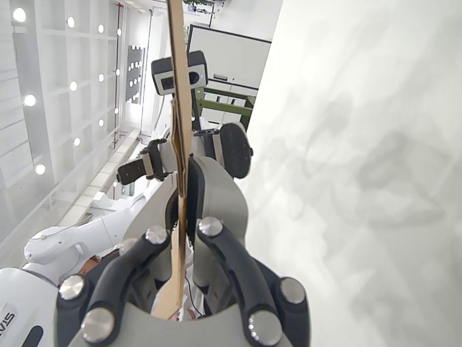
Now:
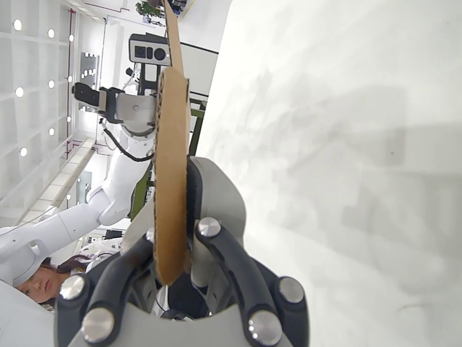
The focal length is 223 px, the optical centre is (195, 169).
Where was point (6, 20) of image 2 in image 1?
[60, 18]
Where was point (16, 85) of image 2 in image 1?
[70, 79]
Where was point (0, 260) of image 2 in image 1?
[48, 260]
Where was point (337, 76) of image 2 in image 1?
[434, 101]
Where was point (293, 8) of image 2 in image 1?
[369, 1]
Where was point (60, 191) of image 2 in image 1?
[108, 179]
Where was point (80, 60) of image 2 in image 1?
[128, 53]
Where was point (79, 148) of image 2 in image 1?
[125, 138]
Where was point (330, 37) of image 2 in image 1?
[424, 46]
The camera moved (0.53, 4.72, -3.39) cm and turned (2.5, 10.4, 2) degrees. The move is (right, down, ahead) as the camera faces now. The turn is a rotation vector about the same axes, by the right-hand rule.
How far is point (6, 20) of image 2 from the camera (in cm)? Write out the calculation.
In image 1: (60, 18)
Lens distortion: too large to triangulate
Estimated depth ≈ 415.3 cm
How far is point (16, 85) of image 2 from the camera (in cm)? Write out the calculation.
In image 1: (70, 79)
Lens distortion: too large to triangulate
Estimated depth ≈ 465.4 cm
